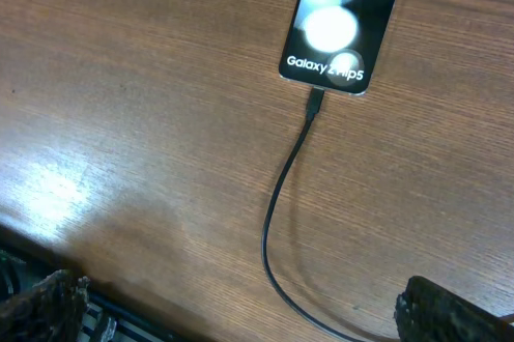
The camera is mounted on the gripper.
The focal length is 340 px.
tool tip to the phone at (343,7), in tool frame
Right 7.4 cm, then up 7.6 cm, then forward 21.0 cm
